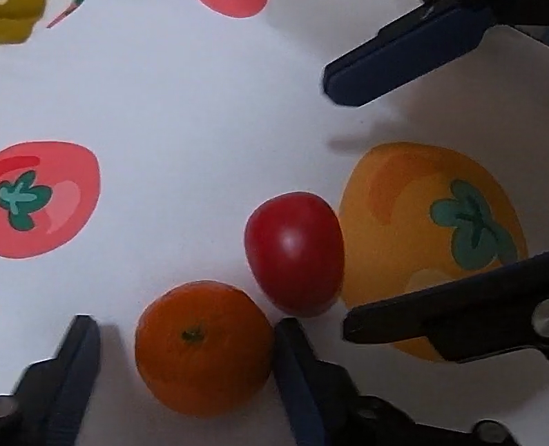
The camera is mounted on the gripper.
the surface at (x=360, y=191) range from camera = 6.3 inches
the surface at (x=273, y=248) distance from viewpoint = 4.7 inches
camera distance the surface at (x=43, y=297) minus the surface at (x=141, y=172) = -1.2 inches
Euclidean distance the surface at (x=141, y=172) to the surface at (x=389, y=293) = 4.0 inches
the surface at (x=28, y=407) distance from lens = 2.7 inches
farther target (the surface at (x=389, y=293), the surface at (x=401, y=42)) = the surface at (x=389, y=293)
